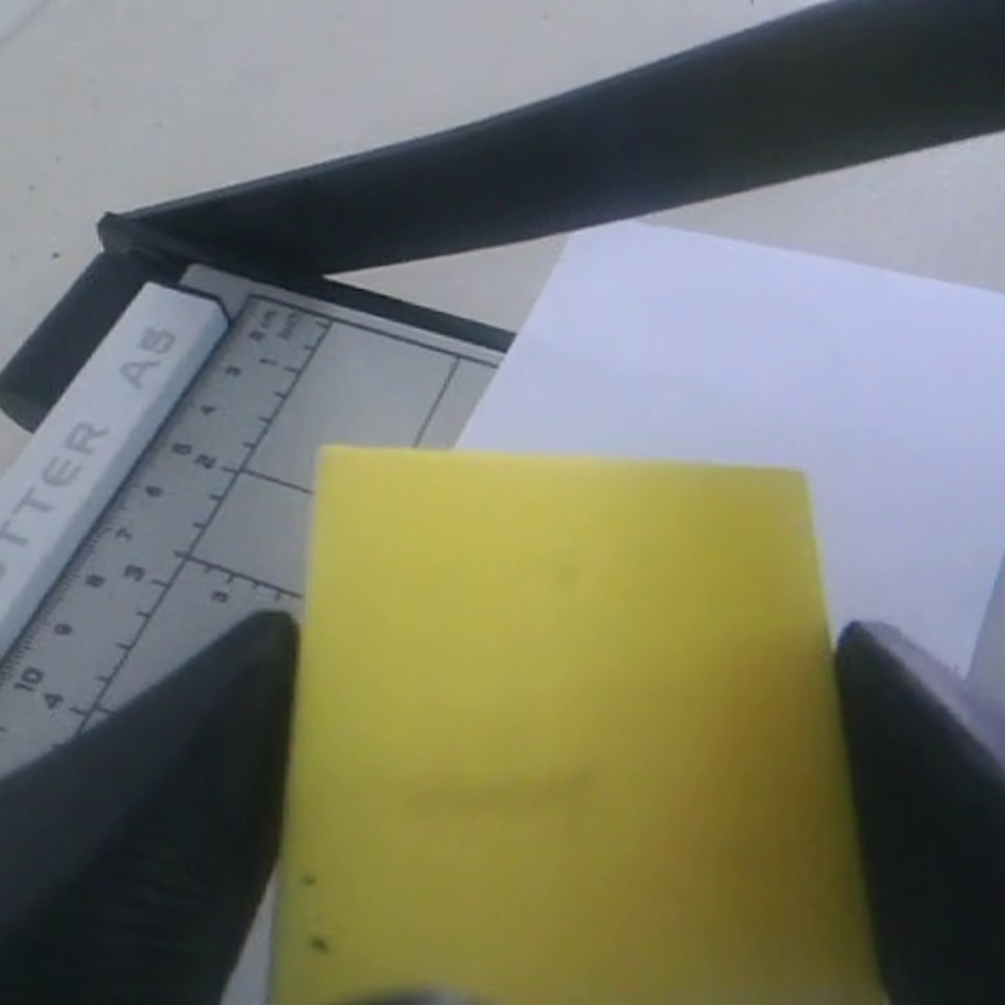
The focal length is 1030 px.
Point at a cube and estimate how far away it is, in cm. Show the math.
Location: (564, 631)
Edge pixels: (294, 725), (838, 725)
Size in the image = 838 − 294 = 544 px
True size ≈ 5.6 cm
Depth = focal length × true size / size in the image = 1030 × 5.6 / 544 = 10.6 cm
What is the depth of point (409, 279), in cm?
27.1
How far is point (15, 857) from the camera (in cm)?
6.4
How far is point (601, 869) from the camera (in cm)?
9.8
